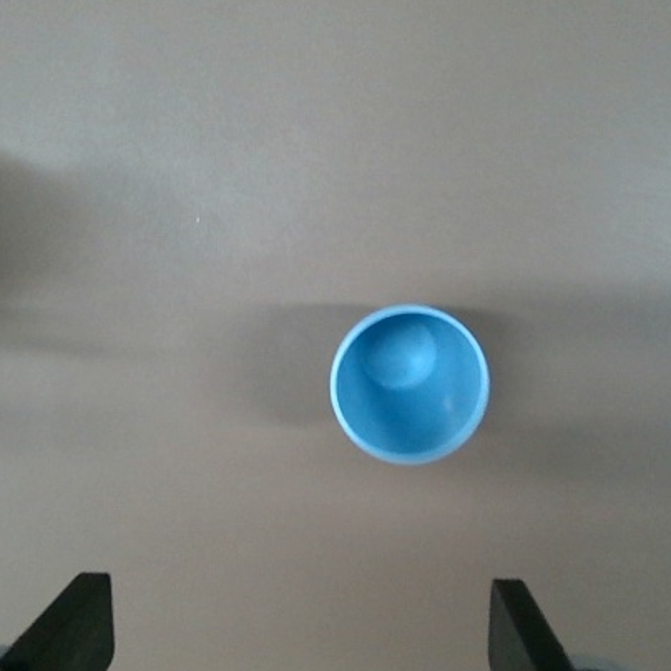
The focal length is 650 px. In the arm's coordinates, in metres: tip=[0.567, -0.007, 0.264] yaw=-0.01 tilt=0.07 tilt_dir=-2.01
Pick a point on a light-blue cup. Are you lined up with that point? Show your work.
Light-blue cup: pixel (409, 376)
Going straight down, the gripper lands at: (338, 403)
Offset right in the image ≈ 0.047 m
Offset up in the image ≈ 0.017 m
Image right, in the arm's axes = (cos(yaw), sin(yaw)) = (cos(-0.01), sin(-0.01)) = (1.000, -0.010)
Image up, in the arm's axes = (-sin(yaw), cos(yaw)) = (0.010, 1.000)
Move = offset right * image right + offset up * image up = 0.047 * (1.000, -0.010) + 0.017 * (0.010, 1.000) = (0.047, 0.017) m
Target = tip + move = (0.567, -0.007) + (0.047, 0.017) = (0.614, 0.010) m
Length of the move = sqrt(0.047^2 + 0.017^2) = 0.050 m
Lined up (within 0.02 m)? 0.050 >= 0.02, so no
